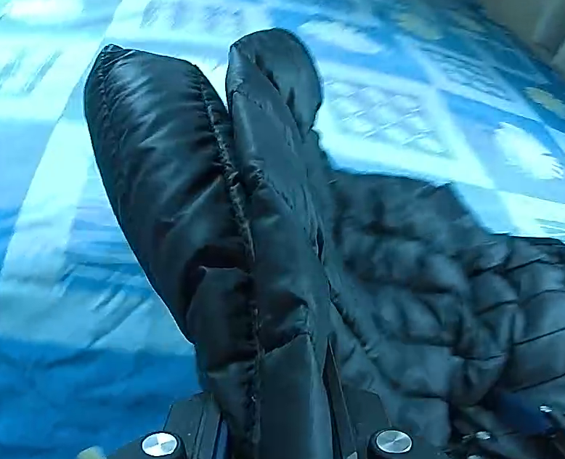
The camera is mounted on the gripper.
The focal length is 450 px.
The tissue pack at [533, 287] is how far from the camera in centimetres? I can't tell, because I don't see any tissue pack.
Find a black puffer jacket and give the pixel. [452, 285]
